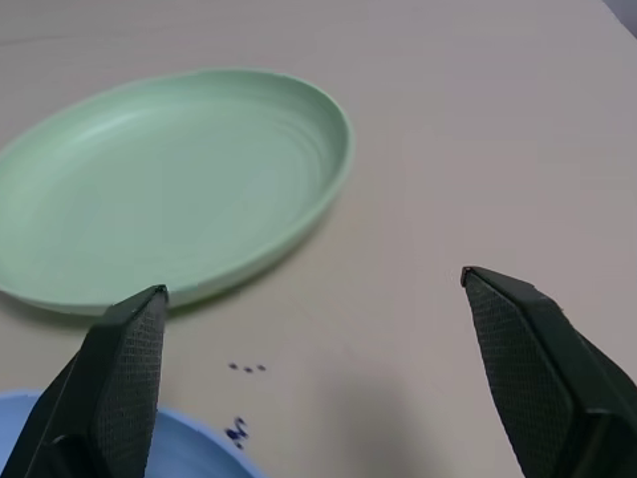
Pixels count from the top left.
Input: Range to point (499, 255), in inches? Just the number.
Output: 9.1
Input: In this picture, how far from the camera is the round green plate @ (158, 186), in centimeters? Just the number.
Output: 27.5
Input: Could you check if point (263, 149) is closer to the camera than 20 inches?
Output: Yes
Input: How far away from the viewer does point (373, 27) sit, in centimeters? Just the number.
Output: 40.3
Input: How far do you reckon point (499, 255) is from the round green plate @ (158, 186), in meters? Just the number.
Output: 0.172
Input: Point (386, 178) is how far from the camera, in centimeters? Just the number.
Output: 27.6
